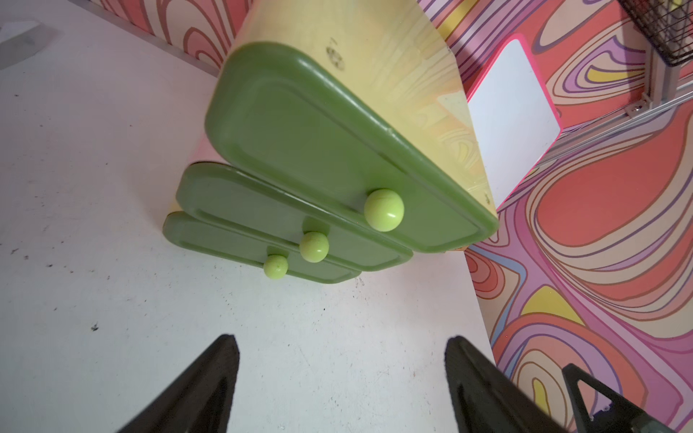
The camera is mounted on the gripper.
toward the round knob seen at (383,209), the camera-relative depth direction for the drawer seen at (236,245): closer
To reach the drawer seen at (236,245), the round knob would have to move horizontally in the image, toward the left.
